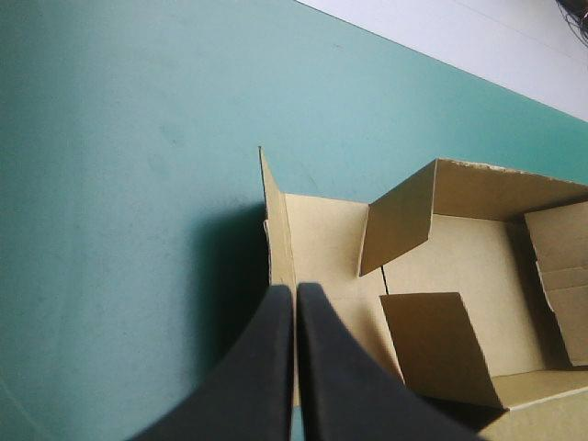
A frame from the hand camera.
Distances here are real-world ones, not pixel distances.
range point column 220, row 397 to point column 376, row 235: 34.9 cm
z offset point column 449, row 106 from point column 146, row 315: 33.2 cm
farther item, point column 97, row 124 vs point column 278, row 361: point column 97, row 124
